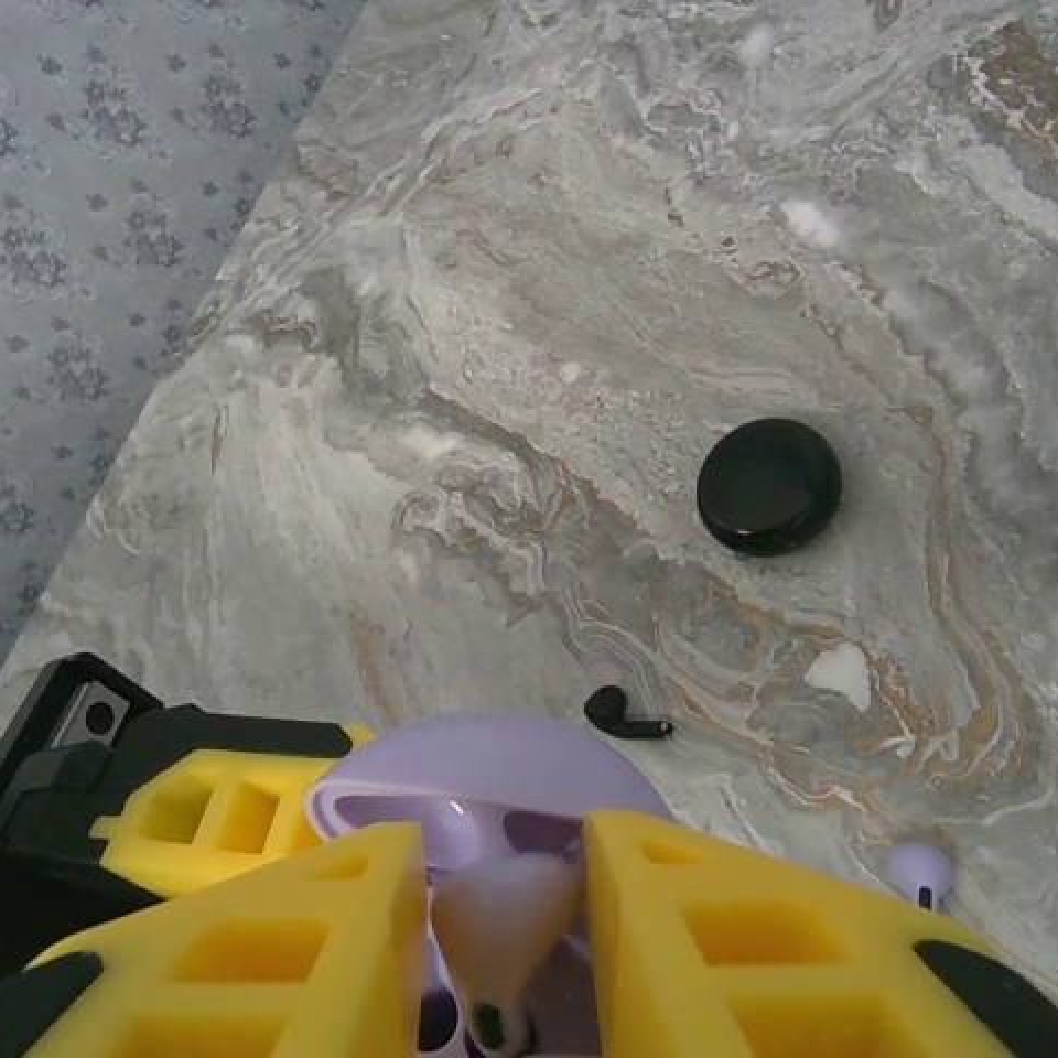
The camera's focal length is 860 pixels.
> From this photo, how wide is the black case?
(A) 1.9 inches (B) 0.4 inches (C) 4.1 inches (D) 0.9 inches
A
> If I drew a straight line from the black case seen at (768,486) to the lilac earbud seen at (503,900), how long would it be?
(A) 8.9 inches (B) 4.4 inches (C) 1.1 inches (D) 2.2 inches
A
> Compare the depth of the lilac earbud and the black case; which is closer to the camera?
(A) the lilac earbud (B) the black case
A
